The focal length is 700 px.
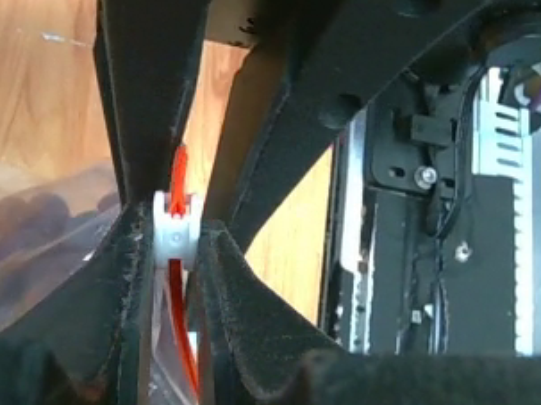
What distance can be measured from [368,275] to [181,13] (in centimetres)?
32.9

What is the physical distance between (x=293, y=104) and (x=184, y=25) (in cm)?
3.0

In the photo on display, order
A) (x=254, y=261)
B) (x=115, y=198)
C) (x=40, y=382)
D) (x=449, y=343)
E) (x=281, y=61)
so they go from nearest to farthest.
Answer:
(x=40, y=382) < (x=281, y=61) < (x=115, y=198) < (x=254, y=261) < (x=449, y=343)

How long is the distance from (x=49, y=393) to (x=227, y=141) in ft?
0.485

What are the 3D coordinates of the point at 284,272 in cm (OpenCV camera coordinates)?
(0.7, 3.9, 41.0)

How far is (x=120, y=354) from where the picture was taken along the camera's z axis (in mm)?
77

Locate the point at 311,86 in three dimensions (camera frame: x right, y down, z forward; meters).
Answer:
(0.008, -0.023, 0.136)

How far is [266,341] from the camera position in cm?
8.2

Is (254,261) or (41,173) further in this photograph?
(254,261)

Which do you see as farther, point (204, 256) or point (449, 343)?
point (449, 343)

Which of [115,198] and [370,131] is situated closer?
[115,198]

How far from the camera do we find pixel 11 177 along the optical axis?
1.192 ft

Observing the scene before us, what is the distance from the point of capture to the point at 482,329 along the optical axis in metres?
0.446

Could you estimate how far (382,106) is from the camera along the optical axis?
44.6 centimetres

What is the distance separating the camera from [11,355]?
33 mm

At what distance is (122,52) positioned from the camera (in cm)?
12.7

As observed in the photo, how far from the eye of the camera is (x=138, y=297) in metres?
0.096

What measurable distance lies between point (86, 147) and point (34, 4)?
90 millimetres

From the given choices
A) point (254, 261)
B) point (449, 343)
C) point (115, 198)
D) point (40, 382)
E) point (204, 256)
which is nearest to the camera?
point (40, 382)

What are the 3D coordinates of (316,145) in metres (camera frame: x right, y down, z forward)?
(0.009, -0.012, 0.150)

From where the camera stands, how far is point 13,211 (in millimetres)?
348

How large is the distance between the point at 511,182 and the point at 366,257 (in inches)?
4.58
